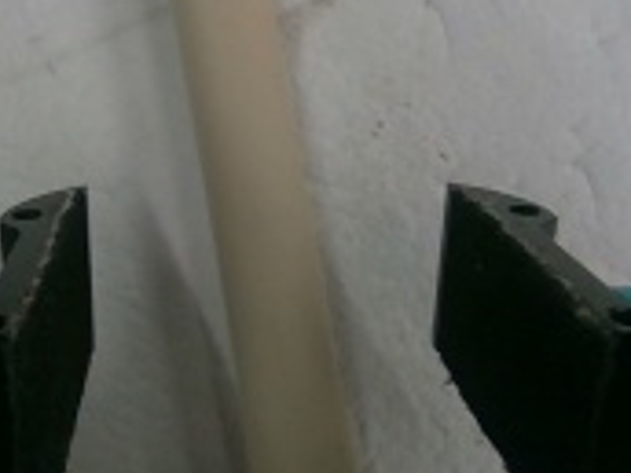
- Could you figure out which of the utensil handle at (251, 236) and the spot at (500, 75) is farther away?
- The spot at (500, 75).
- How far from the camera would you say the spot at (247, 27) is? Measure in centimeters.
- 12.3 cm.
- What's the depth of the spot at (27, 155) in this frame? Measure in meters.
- 0.118 m.
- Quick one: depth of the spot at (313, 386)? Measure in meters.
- 0.101 m.
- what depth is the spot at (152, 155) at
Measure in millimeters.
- 120 mm.
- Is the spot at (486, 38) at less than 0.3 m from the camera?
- Yep.
